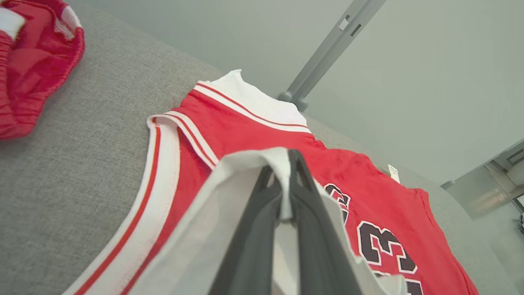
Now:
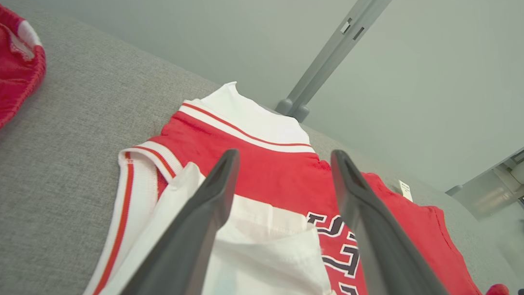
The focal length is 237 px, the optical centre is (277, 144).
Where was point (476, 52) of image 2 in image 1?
[467, 50]
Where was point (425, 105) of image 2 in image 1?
[418, 100]
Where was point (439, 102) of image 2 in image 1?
[432, 98]
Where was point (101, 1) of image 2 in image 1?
out of view
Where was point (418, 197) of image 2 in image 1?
[405, 181]
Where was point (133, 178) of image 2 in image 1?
[160, 138]
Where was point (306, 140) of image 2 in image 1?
[303, 122]
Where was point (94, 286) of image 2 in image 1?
[133, 214]
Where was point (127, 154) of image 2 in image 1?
[154, 119]
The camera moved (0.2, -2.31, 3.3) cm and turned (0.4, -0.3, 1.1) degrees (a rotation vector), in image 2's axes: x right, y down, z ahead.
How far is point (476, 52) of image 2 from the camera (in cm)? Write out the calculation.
Match in image 1: (467, 50)
Lens distortion: too large to triangulate
Depth by eye ~ 58.3 cm
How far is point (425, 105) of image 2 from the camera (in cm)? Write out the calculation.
Match in image 1: (418, 100)
Lens distortion: small
Without the rotation = (418, 100) rotated by (-0.4, 0.3, -1.1) degrees = (419, 99)
Shift in x = 419 - 425 = -6 px, too small to triangulate
Depth by eye ~ 69.3 cm
